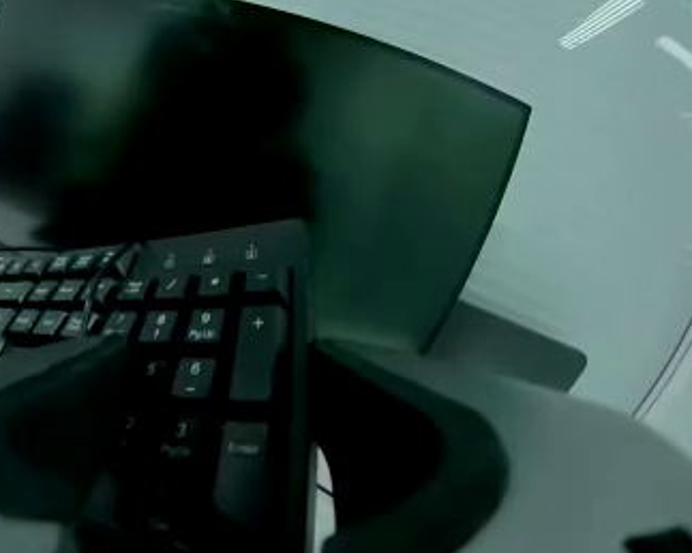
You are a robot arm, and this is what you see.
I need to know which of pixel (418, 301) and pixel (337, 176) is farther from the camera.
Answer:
Pixel (418, 301)
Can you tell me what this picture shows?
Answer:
It shows a tilted, green-tinted close-up of a black keyboard's number pad between dark gripper fingers, with a dark monitor screen behind it and a pale surface around them.
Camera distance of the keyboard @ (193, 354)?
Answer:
About 9.6 cm
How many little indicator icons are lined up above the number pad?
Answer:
There are three little indicator icons above the number pad.
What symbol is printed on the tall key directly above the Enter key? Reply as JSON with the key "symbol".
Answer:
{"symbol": "+"}
